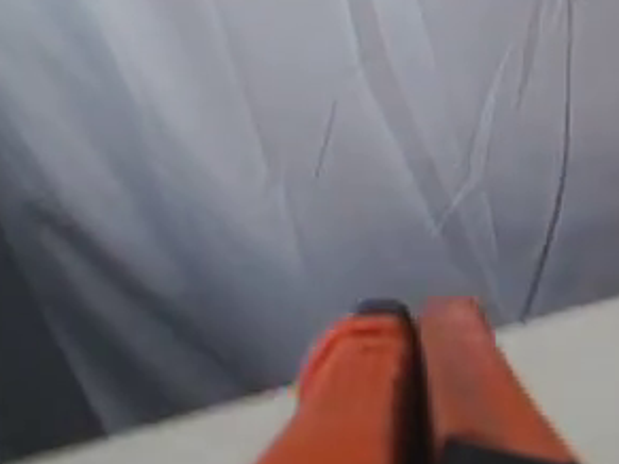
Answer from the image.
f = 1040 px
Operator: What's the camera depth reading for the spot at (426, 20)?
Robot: Approximately 31.4 inches.
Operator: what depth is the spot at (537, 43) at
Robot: 31.4 inches, roughly.
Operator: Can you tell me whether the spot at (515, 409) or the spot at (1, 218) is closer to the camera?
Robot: I'd say the spot at (515, 409).
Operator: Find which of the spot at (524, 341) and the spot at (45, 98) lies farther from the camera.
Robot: The more distant is the spot at (45, 98).
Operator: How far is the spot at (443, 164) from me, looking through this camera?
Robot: 32.9 inches or so.
